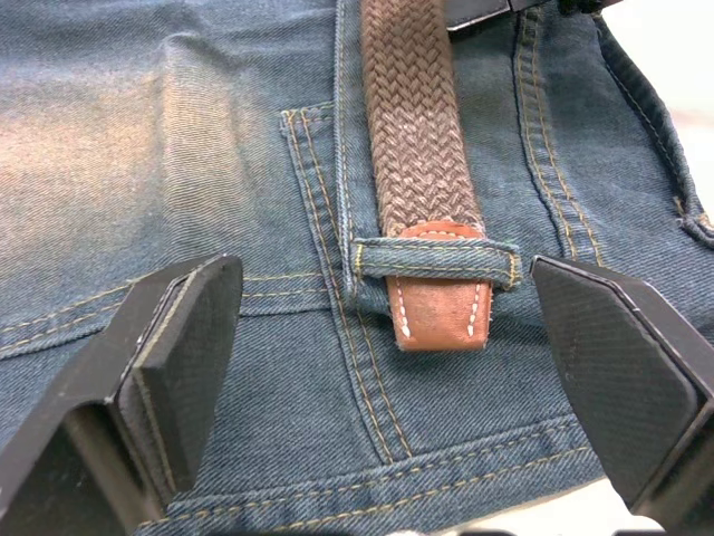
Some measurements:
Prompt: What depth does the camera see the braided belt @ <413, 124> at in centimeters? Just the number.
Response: 16.2

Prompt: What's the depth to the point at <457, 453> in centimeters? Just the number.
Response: 12.3

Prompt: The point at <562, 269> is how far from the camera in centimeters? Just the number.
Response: 9.7

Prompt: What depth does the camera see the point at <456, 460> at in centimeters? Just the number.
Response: 12.2

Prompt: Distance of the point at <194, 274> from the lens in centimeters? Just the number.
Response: 8.1

